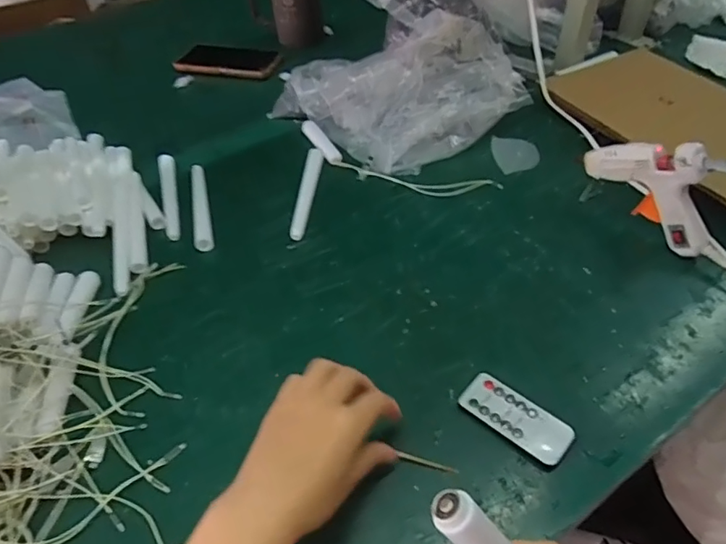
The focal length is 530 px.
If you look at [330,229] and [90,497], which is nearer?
[90,497]

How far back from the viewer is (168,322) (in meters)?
0.513

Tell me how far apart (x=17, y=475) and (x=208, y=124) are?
0.508 meters

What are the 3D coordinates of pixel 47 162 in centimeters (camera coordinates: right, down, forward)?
(-37.7, -13.1, 63.6)

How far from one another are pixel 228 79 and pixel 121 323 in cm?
50.5

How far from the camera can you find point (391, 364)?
0.465 meters

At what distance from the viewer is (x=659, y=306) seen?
1.643 feet

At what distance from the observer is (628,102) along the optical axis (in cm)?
74.8

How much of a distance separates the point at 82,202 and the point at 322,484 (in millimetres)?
440

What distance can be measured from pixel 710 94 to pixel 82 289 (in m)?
0.777

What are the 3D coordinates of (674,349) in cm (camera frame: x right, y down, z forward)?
(26.9, 6.7, 46.2)

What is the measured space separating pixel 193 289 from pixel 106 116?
418 mm

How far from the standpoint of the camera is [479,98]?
0.688 m

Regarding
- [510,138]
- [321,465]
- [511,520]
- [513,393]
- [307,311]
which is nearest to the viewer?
[321,465]

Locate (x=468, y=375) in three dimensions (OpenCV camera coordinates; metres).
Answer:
(0.089, 0.088, 0.452)

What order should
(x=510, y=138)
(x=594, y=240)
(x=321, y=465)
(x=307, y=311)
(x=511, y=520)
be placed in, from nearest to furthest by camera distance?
(x=321, y=465)
(x=511, y=520)
(x=307, y=311)
(x=594, y=240)
(x=510, y=138)

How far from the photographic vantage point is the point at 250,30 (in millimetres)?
951

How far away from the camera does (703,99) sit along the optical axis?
68.1 centimetres

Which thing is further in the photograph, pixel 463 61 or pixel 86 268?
pixel 463 61

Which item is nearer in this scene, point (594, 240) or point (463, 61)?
point (594, 240)

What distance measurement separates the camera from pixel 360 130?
0.708 metres

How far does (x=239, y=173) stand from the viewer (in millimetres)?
666

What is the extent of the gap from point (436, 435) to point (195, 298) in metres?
0.272
